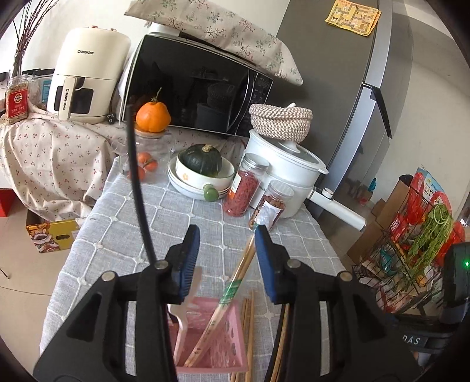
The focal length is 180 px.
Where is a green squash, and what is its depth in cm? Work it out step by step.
Location: (203, 159)
Endpoints: (185, 149), (221, 167)
Size in pixels = sqrt((221 - 185)**2 + (167 - 149)**2) = 40 px
Actual size ~ 9.8 cm
Distance from the camera = focal length * actual size / size in pixels = 180 * 9.8 / 40 = 44.1 cm
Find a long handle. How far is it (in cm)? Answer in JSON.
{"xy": [234, 281], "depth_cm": 13.8}
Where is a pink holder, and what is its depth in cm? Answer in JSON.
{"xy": [231, 332], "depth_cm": 12.6}
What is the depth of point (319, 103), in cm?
58.0
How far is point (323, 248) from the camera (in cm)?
41.4
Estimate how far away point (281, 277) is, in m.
0.071
